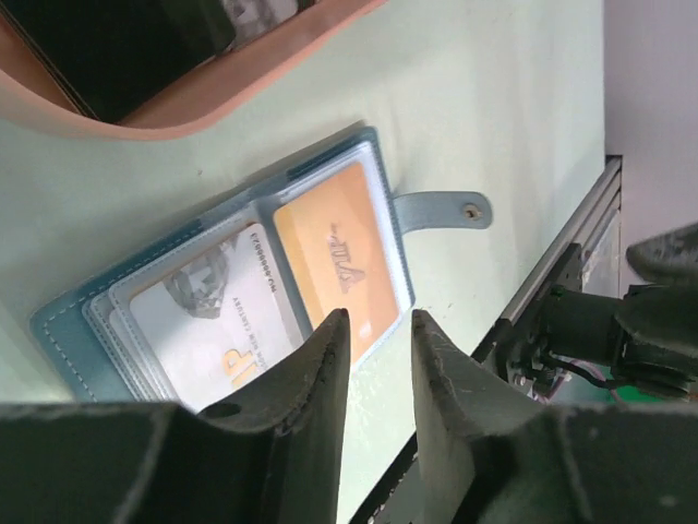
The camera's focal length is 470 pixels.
At which pixel can you see the card holder, and how far away, in centimetres? It may not be in the frame, in which case answer null. x=55, y=340, 13.1 cm
How far away does the spot at x=600, y=221 sit from the point where this was shot, in centimetres? Answer in a sentence. In camera coordinates, the spot at x=600, y=221 has a depth of 56.5 cm.
i need the depth for the spot at x=584, y=207
(Unit: centimetres) Answer in a sentence. The camera's distance to the spot at x=584, y=207 comes out to 51.1 cm.
Where in the image do you see the orange card, and how far from the camera (in centimetres)? It may not be in the frame, in which case answer null. x=339, y=257, 20.4 cm
What depth would a depth sensor at the camera report for the tray at pixel x=170, y=115, in centimetres? Answer in a sentence. It may not be in the frame, in which case answer null. The tray at pixel x=170, y=115 has a depth from the camera of 12.2 cm.
